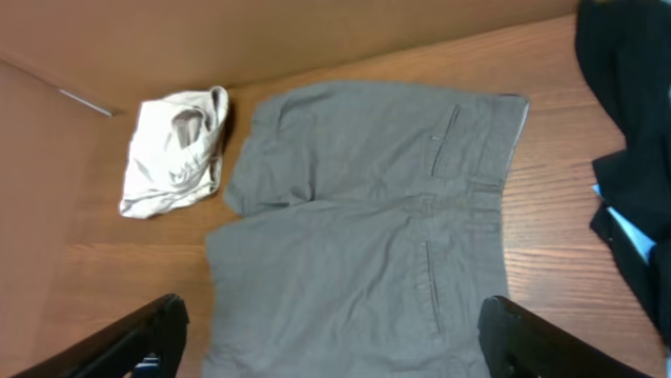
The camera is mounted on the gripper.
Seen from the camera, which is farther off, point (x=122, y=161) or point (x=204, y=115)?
point (x=122, y=161)

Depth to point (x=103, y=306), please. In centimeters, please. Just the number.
76.0

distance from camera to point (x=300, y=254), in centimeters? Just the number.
60.6

